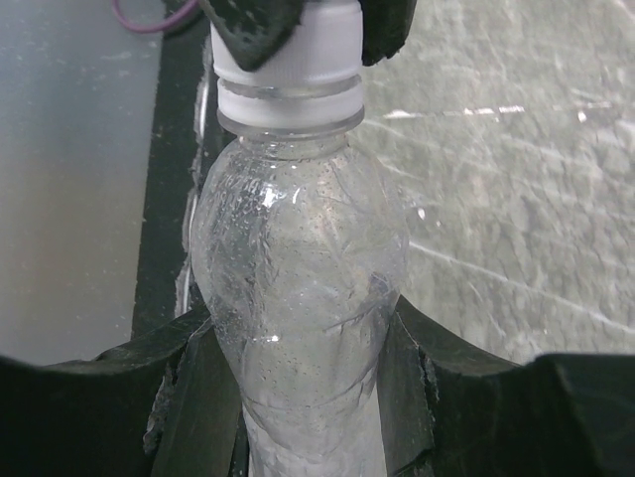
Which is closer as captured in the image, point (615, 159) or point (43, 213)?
point (615, 159)

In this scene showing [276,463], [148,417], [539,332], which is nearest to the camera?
[148,417]

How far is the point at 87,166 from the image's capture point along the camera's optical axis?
1.269 feet

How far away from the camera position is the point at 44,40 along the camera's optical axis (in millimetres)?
428

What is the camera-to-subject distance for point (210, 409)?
0.298ft

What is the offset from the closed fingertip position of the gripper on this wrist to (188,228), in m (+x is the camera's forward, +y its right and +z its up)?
(0.200, -0.118, 0.026)

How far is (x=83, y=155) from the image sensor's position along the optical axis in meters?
0.390

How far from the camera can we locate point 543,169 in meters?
0.298

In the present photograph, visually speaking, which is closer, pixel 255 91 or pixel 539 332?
pixel 255 91

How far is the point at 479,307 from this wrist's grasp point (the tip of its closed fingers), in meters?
0.191

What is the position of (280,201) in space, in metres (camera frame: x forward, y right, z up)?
(0.081, -0.009, 0.007)

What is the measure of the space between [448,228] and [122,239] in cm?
29.3

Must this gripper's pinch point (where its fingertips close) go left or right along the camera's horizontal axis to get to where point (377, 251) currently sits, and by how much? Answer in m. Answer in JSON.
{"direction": "right", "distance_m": 0.018}

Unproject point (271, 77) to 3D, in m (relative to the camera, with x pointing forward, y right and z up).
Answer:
(0.071, -0.010, 0.029)

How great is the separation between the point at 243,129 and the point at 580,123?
0.313 m

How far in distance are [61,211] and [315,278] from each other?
1.310ft

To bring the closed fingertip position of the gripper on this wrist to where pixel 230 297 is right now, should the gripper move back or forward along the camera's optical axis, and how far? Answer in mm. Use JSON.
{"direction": "back", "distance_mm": 60}

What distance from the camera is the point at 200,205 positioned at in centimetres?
9.2

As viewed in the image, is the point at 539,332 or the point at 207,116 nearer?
the point at 539,332

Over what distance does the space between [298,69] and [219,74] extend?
0.057 feet

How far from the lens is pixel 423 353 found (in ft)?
0.250

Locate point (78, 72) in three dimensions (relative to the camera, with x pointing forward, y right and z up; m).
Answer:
(0.410, -0.261, 0.175)

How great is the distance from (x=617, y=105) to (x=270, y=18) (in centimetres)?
33.4

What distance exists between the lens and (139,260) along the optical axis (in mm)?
355

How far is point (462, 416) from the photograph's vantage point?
52 millimetres

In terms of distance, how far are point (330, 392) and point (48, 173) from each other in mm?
426

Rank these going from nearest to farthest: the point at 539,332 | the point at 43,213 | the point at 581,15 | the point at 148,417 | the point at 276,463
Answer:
1. the point at 148,417
2. the point at 276,463
3. the point at 539,332
4. the point at 581,15
5. the point at 43,213
